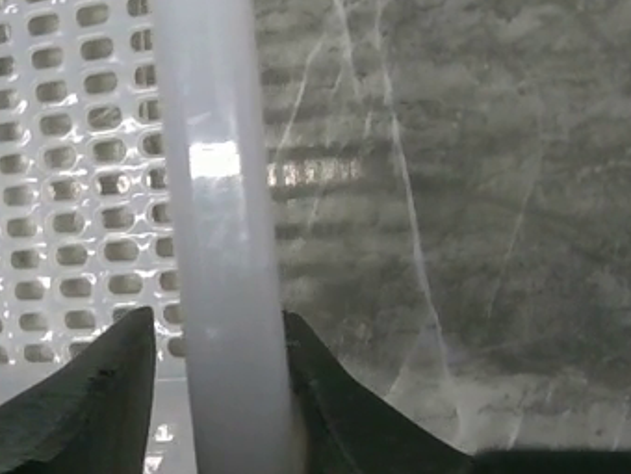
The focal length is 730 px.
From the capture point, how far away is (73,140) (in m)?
0.200

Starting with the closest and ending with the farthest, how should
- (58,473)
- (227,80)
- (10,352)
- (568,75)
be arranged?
1. (58,473)
2. (227,80)
3. (568,75)
4. (10,352)

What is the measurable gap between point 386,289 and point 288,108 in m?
0.054

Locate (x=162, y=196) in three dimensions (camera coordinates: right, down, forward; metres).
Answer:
(-0.042, -0.011, 0.196)

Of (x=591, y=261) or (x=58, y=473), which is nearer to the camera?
(x=58, y=473)

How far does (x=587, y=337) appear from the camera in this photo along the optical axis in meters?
0.187

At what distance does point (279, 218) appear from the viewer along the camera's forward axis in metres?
0.199

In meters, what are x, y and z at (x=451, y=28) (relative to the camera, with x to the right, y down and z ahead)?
(0.034, -0.052, 0.186)

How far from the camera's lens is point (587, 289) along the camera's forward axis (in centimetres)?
18.6

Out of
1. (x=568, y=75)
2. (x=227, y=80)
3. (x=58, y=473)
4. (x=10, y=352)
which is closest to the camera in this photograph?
(x=58, y=473)

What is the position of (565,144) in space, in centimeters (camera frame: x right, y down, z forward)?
(6.0, -2.3, 18.4)

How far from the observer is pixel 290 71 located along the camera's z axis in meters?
0.194

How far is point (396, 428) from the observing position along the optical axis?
8.9 cm

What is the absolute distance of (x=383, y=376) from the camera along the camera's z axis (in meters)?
0.196

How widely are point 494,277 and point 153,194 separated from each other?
0.302ft

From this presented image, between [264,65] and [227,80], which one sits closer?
[227,80]

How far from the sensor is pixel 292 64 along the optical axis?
0.637 feet

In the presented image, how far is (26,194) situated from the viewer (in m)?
0.204

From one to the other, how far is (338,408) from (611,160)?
0.388 ft

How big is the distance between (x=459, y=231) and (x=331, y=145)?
4.0 centimetres

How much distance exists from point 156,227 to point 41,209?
0.036m

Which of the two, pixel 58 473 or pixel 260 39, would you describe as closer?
pixel 58 473

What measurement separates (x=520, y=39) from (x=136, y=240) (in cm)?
11.2
